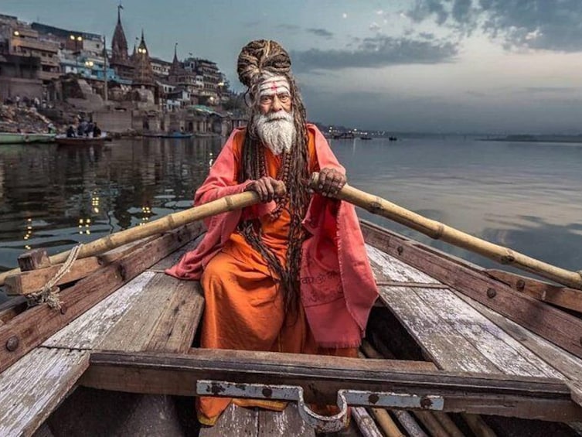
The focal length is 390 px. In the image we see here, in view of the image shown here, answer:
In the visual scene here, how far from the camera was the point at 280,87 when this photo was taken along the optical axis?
3.12 meters

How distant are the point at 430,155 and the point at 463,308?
68.9m

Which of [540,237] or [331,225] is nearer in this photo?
[331,225]

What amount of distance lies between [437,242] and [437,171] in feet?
88.5

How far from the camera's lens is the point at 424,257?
3.60 m

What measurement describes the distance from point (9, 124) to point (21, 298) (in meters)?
46.9

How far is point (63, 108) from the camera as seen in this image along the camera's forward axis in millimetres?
51910

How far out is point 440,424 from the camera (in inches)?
103

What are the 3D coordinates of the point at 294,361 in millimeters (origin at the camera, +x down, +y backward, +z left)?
(692, -1885, -18)

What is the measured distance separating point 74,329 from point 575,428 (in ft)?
8.65

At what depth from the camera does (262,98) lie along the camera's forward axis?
313 centimetres

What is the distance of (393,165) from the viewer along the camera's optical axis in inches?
1599

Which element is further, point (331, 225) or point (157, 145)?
point (157, 145)

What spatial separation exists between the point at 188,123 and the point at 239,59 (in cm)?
7843

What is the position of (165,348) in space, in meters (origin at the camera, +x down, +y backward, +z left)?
(0.68, -2.00, 0.65)

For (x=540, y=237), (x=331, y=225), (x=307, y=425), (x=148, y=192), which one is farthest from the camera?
(x=148, y=192)

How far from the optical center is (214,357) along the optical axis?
191 cm

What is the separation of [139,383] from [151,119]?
67.7 metres

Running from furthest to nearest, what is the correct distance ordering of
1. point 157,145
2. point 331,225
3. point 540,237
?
1. point 157,145
2. point 540,237
3. point 331,225

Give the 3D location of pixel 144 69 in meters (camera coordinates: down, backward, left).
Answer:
(-27.98, -72.39, 27.71)

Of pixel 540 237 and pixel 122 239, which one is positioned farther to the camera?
pixel 540 237

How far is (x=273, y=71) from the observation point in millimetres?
3120

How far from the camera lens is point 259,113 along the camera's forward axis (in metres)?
3.16
